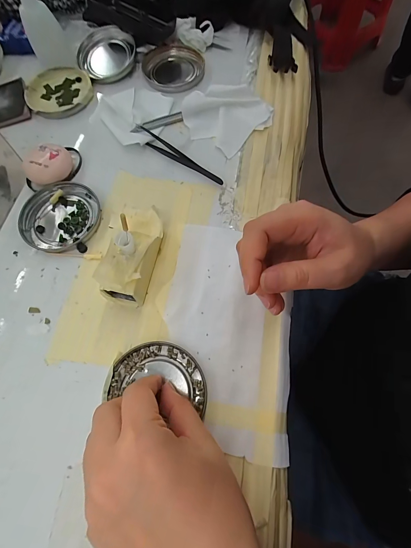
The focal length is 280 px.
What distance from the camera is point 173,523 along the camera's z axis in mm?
126

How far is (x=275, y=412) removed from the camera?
220mm

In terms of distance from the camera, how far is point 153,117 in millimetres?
329

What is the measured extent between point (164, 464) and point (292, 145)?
315 mm

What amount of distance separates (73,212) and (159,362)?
0.177 metres

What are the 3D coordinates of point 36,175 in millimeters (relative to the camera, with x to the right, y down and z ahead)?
(-175, -101, 289)

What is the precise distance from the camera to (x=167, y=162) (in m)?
0.313

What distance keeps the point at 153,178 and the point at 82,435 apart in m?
0.249

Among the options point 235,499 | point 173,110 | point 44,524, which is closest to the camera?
point 235,499

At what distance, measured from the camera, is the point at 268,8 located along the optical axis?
387 millimetres

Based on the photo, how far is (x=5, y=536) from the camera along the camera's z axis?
0.198 m

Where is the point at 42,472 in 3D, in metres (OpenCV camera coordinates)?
(-0.122, 0.149, 0.210)

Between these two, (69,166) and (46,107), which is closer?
(69,166)

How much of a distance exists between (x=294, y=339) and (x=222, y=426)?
18.7cm

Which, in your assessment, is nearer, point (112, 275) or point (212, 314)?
point (112, 275)

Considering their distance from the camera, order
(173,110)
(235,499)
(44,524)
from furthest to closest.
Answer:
1. (173,110)
2. (44,524)
3. (235,499)

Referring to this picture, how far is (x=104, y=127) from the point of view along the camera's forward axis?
32.7cm

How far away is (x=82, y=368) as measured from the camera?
235mm

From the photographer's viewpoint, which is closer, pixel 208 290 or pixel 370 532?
pixel 208 290

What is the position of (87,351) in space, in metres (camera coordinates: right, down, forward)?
(-0.101, 0.066, 0.240)

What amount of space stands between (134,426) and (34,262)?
20.1cm

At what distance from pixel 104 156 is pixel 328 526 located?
1.617 feet

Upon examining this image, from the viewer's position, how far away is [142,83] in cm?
34.9
